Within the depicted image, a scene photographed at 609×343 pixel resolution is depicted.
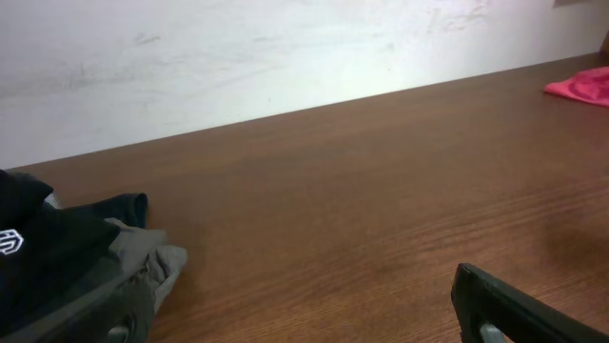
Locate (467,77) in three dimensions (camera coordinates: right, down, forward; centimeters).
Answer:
(38.3, -22.2, 72.3)

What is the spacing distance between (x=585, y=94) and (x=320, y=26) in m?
0.506

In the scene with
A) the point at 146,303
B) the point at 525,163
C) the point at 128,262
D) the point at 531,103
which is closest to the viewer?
the point at 146,303

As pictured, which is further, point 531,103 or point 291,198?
point 531,103

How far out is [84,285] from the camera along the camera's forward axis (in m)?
0.216

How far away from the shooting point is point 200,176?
450 millimetres

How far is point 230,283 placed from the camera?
0.288 meters

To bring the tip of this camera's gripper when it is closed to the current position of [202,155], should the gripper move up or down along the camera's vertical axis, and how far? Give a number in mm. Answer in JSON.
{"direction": "up", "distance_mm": 60}

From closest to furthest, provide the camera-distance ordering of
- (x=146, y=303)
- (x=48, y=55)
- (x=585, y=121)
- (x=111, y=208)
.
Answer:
(x=146, y=303) < (x=111, y=208) < (x=48, y=55) < (x=585, y=121)

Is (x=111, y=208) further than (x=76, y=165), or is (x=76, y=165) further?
(x=76, y=165)

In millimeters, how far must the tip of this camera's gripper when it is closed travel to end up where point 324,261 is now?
215

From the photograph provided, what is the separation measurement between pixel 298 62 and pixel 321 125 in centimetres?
13.1

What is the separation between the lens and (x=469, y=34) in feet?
2.189

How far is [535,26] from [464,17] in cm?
20.8

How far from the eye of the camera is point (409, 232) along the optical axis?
0.325 meters

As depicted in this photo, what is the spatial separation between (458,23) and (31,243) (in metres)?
0.763

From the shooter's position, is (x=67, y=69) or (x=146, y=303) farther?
(x=67, y=69)

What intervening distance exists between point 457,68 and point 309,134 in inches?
16.36

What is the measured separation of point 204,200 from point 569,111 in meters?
0.623

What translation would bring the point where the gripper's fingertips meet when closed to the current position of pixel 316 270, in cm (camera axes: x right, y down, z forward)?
(1.2, 5.9, 19.9)

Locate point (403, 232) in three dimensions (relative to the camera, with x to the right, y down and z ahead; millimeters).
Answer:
(104, 64, 324)

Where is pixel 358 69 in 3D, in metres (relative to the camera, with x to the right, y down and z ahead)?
(0.108, -0.210, 0.629)

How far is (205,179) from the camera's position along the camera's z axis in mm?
443

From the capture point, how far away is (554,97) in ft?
1.933

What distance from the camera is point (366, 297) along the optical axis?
0.868 feet

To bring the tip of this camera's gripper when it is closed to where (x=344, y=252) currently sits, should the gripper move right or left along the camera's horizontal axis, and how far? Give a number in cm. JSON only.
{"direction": "right", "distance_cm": 4.1}

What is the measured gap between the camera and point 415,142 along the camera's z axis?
48.3 centimetres
